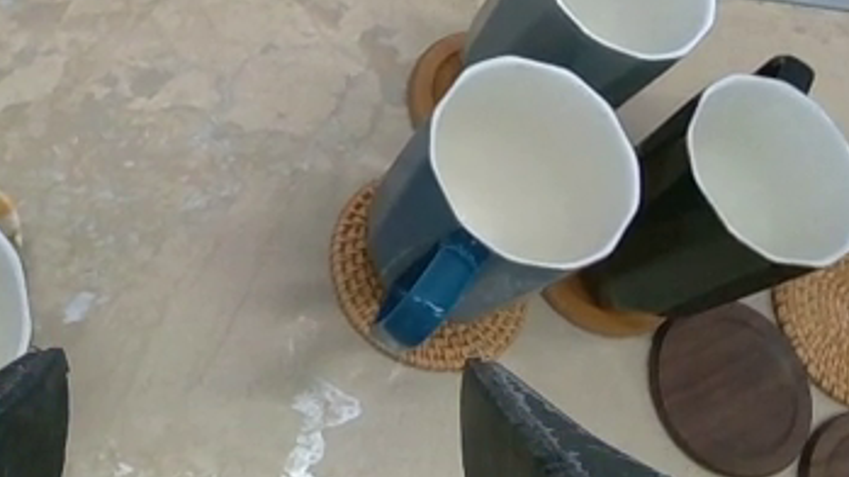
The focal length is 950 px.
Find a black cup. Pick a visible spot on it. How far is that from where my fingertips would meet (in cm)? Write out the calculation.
Where the fingertips would meet: at (262, 379), depth ≈ 14.8 cm
Black cup: at (750, 176), depth ≈ 38.4 cm
Ahead = object depth − fingertip depth = 38.4 − 14.8 = 23.6 cm
Right of the fingertips ≈ 18.5 cm
Down from the fingertips ≈ -4.3 cm
Total distance = √(ahead² + right² + down²) = √(23.6² + 18.5² + (-4.3)²) = 30.3 cm
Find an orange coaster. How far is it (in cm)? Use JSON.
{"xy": [609, 324], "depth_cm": 45.8}
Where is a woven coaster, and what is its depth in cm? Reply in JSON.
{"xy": [485, 337], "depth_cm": 43.9}
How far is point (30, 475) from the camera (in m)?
0.126
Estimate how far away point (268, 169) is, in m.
0.446
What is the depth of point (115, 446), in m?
0.383
